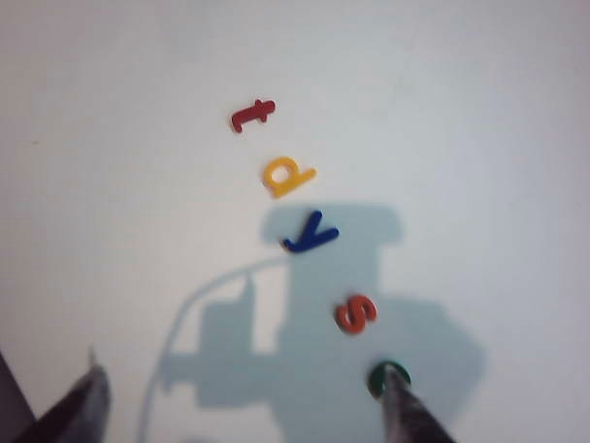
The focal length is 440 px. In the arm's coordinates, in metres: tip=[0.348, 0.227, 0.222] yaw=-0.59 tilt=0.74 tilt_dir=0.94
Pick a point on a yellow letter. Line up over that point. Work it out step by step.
Yellow letter: at (295, 178)
Where the gripper would land: (262, 322)
Offset right in the image ≈ 0.020 m
Offset up in the image ≈ 0.093 m
Image right, in the arm's axes = (cos(yaw), sin(yaw)) = (cos(-0.59), sin(-0.59)) = (0.831, -0.556)
Image up, in the arm's axes = (-sin(yaw), cos(yaw)) = (0.556, 0.831)
Move = offset right · image right + offset up · image up = 0.020 · (0.831, -0.556) + 0.093 · (0.556, 0.831) = (0.068, 0.066) m
New position = tip + move = (0.348, 0.227) + (0.068, 0.066) = (0.416, 0.293) m
Distance to move = √(0.068² + 0.066²) = 0.095 m
Lined up to begin with (within 0.02 m)? 0.095 ≥ 0.02, so no
